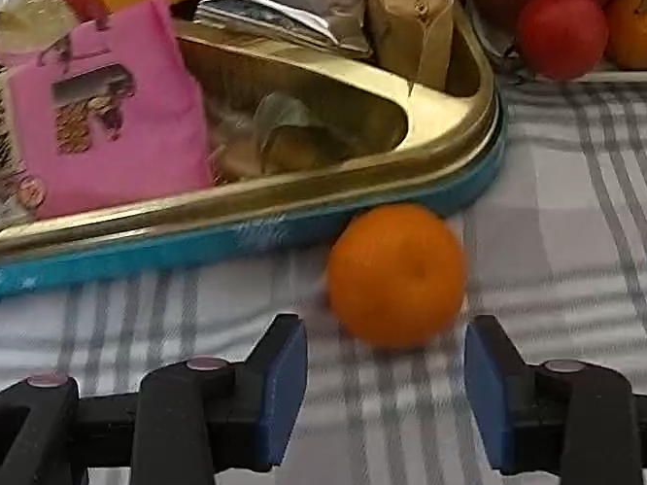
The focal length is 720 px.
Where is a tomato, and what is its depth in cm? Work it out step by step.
Location: (559, 31)
Opposite edges: (518, 45), (606, 23)
Size in pixels = sqrt((606 - 518)^2 + (45 - 23)^2) = 91 px
Actual size ≈ 3.5 cm
Distance from the camera = focal length * actual size / size in pixels = 720 * 3.5 / 91 = 27.7 cm
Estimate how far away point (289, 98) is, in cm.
24.2
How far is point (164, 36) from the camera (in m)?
0.240
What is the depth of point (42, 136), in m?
0.221
